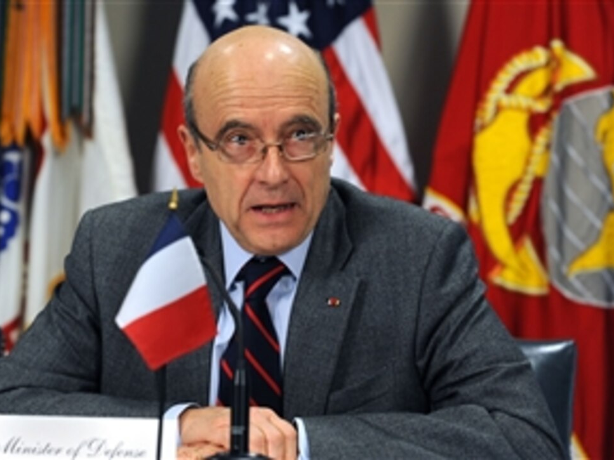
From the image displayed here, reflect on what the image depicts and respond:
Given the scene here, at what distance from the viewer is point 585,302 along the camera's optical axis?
7620 mm

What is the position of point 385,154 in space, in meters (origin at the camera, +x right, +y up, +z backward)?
(0.27, 0.26, -7.85)

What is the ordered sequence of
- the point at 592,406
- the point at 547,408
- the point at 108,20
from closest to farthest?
the point at 547,408 → the point at 592,406 → the point at 108,20

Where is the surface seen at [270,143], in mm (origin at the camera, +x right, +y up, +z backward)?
(-69, 165, -4320)

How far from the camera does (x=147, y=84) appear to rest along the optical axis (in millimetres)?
9035

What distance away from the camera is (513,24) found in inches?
301

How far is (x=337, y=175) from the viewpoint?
25.5 feet

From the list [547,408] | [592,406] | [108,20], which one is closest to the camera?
[547,408]

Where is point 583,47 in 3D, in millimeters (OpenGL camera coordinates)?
(921, 608, -7577)

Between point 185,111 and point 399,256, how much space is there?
1.78 ft

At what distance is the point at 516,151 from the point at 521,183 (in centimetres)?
11

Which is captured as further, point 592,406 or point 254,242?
point 592,406

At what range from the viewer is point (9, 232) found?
8.00 metres

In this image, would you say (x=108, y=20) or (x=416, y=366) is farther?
(x=108, y=20)

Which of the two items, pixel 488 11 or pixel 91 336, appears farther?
pixel 488 11

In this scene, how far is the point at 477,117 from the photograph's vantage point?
303 inches

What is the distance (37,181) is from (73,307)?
324cm

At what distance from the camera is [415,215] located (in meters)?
4.91

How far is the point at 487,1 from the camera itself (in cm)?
776

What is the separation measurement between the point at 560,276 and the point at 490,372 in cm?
334

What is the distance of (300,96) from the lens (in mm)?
4348

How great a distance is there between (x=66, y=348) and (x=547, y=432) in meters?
1.08

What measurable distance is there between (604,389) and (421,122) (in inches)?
63.3
